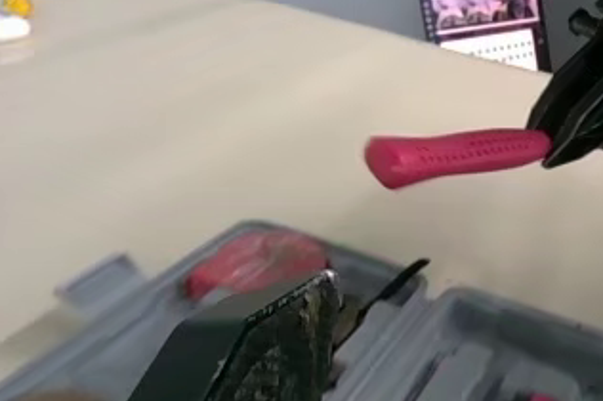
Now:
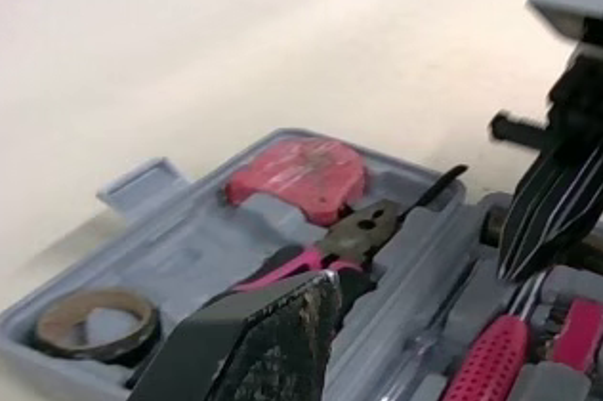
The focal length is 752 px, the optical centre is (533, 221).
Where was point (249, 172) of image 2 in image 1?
[210, 266]
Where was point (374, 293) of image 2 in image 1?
[334, 392]
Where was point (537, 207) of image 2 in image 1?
moved
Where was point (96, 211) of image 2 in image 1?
[49, 308]
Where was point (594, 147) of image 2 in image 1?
moved
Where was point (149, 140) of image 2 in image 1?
[108, 236]
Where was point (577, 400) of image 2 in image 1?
out of view
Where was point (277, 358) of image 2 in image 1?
on the gripper
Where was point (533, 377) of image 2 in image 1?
out of view
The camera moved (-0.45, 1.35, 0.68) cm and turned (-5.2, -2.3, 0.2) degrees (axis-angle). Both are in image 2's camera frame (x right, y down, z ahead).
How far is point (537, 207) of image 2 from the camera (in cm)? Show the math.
Match in image 1: it moved, so can't triangulate
Estimated depth ≈ 32.4 cm
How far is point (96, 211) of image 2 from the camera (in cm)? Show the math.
Match in image 1: (49, 308)
Lens distortion: too large to triangulate
Estimated depth ≈ 35.0 cm
